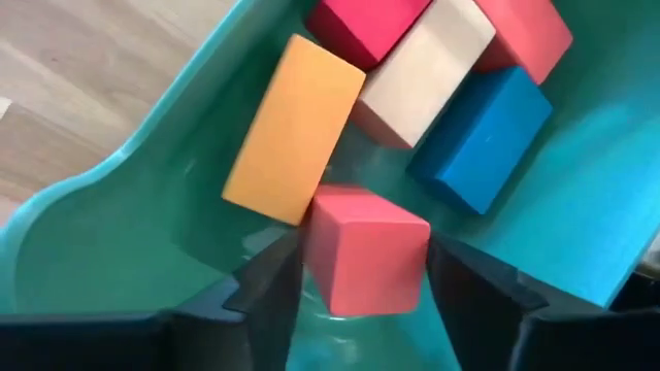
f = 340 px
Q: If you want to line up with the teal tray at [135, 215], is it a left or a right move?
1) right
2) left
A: 2)
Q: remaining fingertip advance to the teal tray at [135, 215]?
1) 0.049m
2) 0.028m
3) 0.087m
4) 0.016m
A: 4)
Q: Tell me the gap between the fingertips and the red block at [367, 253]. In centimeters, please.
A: 1.0cm
